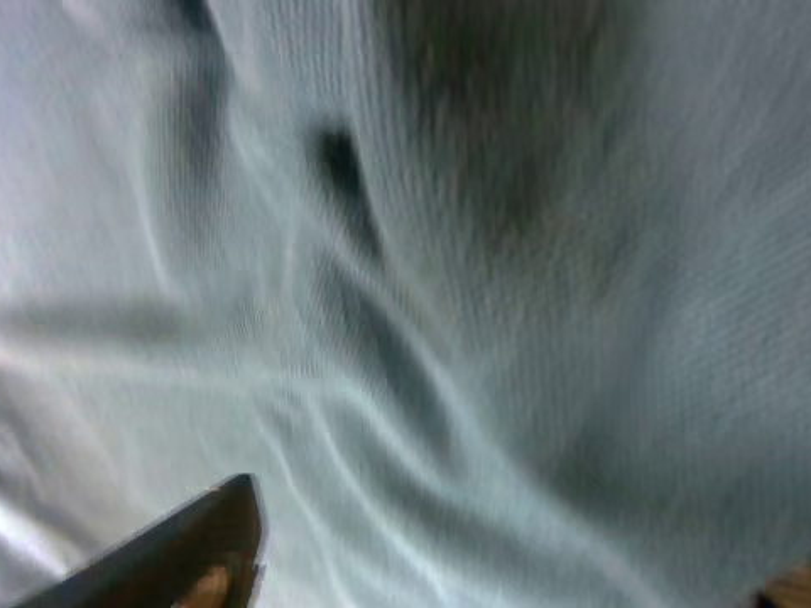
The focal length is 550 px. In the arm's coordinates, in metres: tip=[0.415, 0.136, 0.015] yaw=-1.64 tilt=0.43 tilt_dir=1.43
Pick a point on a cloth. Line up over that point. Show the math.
Cloth: at (549, 272)
Spot straight below the gripper: (539, 425)
Error right in the image ≈ 0.001 m
Error up in the image ≈ 0.034 m
Image right, in the arm's axes = (cos(yaw), sin(yaw)) = (cos(-1.64), sin(-1.64)) = (-0.069, -0.998)
Image up, in the arm's axes = (-sin(yaw), cos(yaw)) = (0.998, -0.069)
Move = error right * image right + error up * image up = 0.001 * (-0.069, -0.998) + 0.034 * (0.998, -0.069) = (0.034, -0.003) m
Target = tip + move = (0.415, 0.136) + (0.034, -0.003) = (0.449, 0.133) m
Length of the move = sqrt(0.034^2 + (-0.003)^2) = 0.034 m
Lined up to begin with (within 0.02 m)? 0.034 >= 0.02, so no
